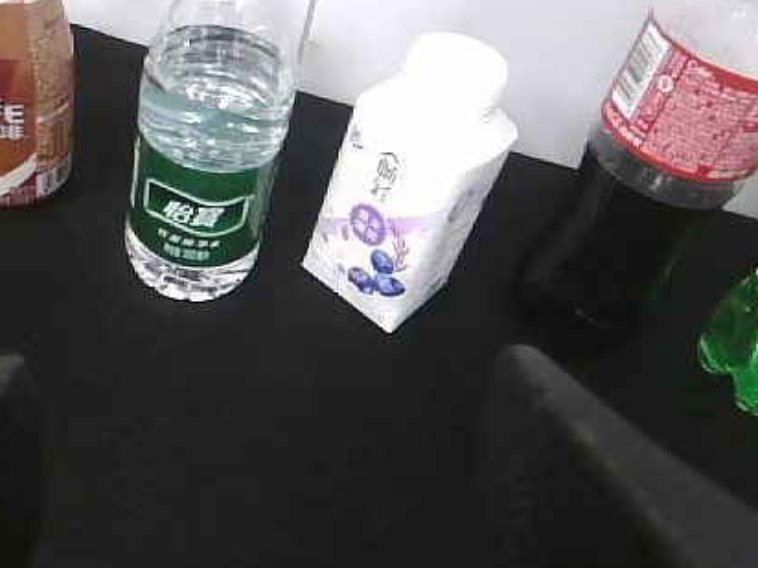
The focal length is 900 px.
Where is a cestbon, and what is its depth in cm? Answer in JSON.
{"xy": [210, 105], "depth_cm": 32.5}
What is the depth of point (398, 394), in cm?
36.5
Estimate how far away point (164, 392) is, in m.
0.345
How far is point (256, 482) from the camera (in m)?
0.325
